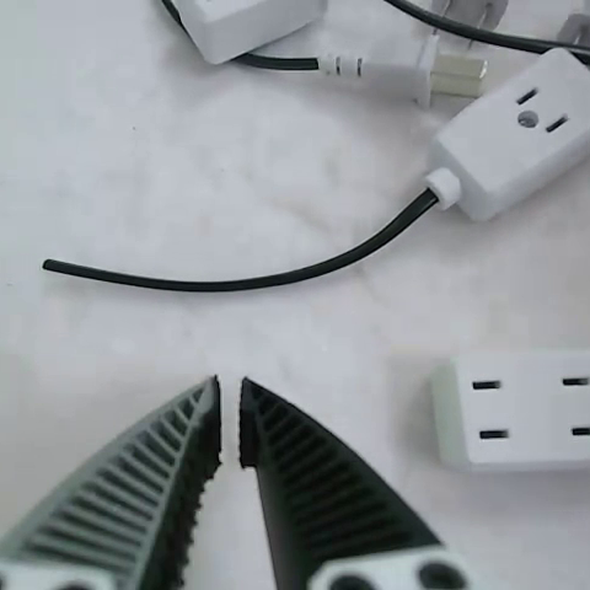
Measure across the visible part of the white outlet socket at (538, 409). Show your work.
Actual span ≈ 2.9 cm
Edges: (536, 351), (541, 470)
Span in the image = √((541 - 536)² + (470 - 351)²) = 119 px
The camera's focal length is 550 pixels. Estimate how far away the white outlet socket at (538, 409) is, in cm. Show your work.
Distance = focal length · actual span / span in the image = 550 · 2.9 / 119 = 13.4 cm
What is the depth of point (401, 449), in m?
0.153
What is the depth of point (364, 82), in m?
0.186
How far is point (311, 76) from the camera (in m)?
0.191
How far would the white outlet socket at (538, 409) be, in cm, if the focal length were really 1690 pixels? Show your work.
Distance = focal length · actual span / span in the image = 1690 · 2.9 / 119 = 41.2 cm
